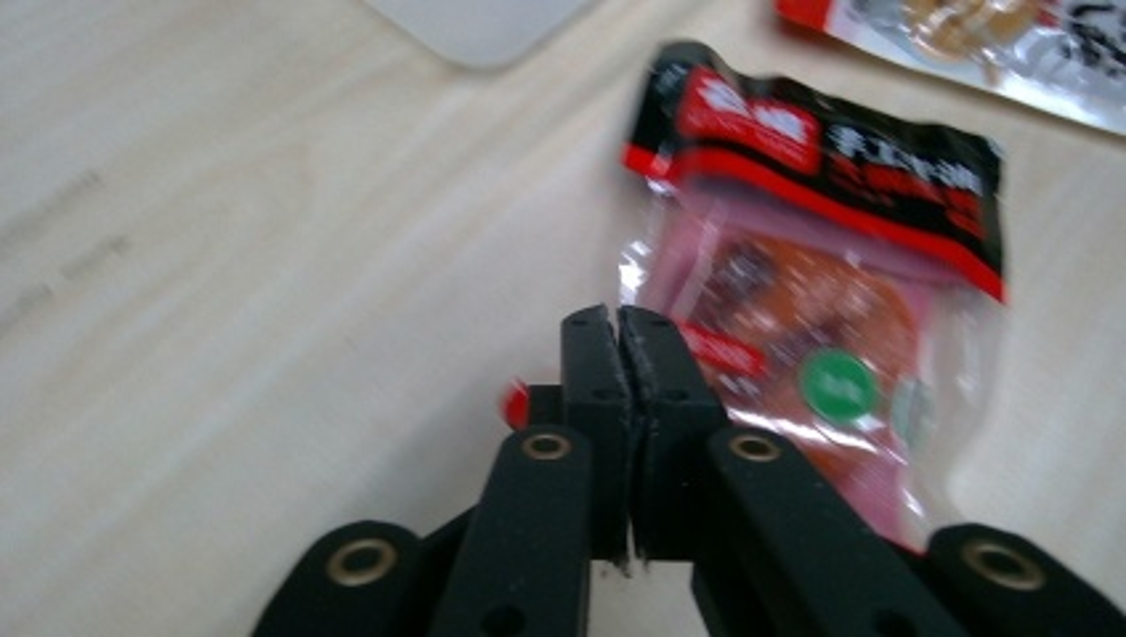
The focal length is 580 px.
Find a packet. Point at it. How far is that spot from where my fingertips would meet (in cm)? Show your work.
Where the fingertips would meet: pixel (615, 351), depth ≈ 11.2 cm
Packet: pixel (813, 264), depth ≈ 14.6 cm
Ahead = object depth - fingertip depth = 14.6 - 11.2 = 3.4 cm
Right of the fingertips ≈ 5.4 cm
Down from the fingertips ≈ -2.0 cm
Distance = √(ahead² + right² + down²) = √(3.4² + 5.4² + (-2.0)²) = 6.7 cm
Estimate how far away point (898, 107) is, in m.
0.195
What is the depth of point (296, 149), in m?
0.182
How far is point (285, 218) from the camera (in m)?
0.172
